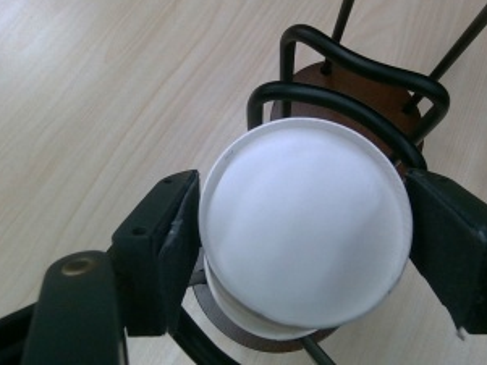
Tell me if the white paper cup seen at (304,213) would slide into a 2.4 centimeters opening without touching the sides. nope
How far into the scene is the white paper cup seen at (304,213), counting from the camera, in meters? 0.081
